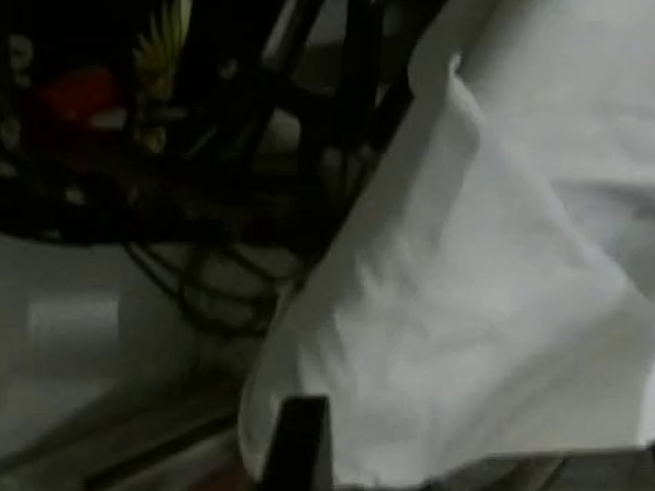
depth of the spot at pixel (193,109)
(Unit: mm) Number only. 1073
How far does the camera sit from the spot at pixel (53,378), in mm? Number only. 1284
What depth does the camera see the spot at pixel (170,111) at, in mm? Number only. 1052
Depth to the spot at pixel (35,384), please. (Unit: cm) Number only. 126.2
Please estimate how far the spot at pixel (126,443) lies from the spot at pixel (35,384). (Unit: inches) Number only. 6.2
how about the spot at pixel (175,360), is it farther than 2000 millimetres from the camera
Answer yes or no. No.
